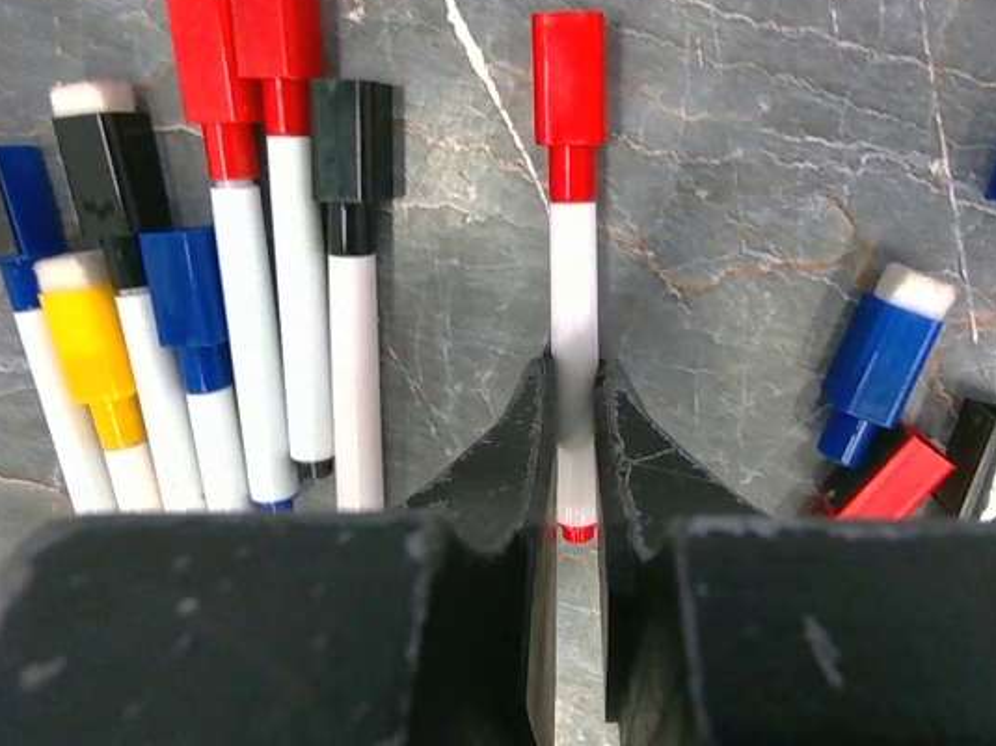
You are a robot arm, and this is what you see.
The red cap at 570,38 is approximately 1.3 cm in width.
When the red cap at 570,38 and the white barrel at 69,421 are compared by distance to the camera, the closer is the red cap.
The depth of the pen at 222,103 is 13.4 cm.
